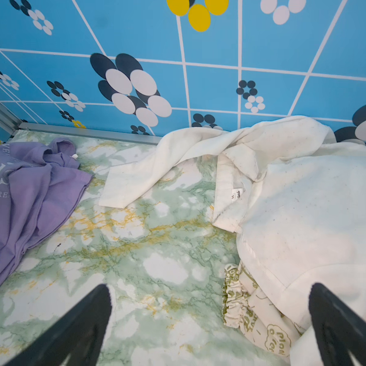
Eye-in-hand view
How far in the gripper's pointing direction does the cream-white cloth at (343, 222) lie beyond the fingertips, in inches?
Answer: 5.3 in
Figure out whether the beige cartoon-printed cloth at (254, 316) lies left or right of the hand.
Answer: right
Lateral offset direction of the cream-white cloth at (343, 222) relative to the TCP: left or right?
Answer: right
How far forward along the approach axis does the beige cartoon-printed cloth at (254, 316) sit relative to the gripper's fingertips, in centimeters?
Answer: 11.3 cm
